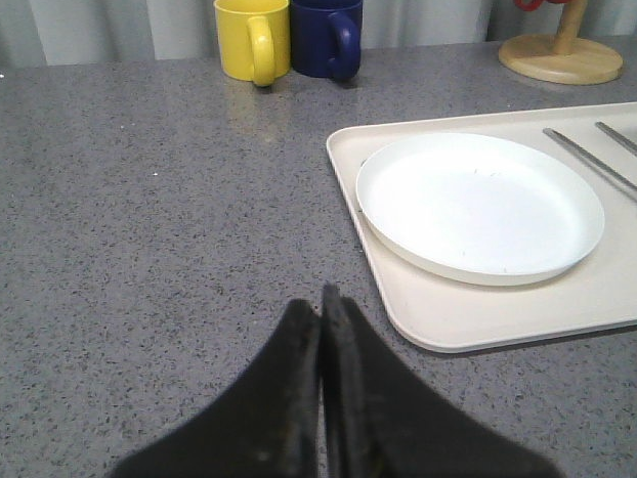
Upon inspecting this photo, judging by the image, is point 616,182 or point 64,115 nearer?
point 616,182

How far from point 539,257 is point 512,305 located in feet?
0.174

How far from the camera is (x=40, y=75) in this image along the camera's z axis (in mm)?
612

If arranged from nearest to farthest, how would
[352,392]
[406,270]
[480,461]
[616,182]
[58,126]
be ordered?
[480,461]
[352,392]
[406,270]
[616,182]
[58,126]

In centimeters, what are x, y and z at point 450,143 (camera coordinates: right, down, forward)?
(12.2, -8.9, 46.4)

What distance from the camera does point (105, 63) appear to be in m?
0.641

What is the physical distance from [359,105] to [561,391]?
366 millimetres

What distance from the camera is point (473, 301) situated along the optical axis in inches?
13.02

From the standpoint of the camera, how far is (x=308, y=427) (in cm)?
7.5

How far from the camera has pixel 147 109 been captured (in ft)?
1.787

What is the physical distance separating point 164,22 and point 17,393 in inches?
19.57

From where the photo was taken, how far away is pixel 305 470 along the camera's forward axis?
64mm

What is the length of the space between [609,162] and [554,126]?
0.241ft

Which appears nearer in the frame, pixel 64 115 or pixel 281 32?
pixel 64 115

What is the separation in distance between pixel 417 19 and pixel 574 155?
0.321m

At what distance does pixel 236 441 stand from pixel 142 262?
0.315m

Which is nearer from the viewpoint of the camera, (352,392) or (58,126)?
(352,392)

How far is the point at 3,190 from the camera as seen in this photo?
0.426m

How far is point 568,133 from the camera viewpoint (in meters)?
0.500

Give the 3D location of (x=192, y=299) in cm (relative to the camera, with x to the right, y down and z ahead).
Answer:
(-8.3, 4.0, 33.3)

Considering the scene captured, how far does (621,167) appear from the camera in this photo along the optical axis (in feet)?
1.489

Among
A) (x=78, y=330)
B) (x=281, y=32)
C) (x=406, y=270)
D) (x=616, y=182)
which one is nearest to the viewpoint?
(x=78, y=330)

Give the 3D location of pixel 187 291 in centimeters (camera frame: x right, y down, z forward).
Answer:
(-8.7, 3.5, 33.8)
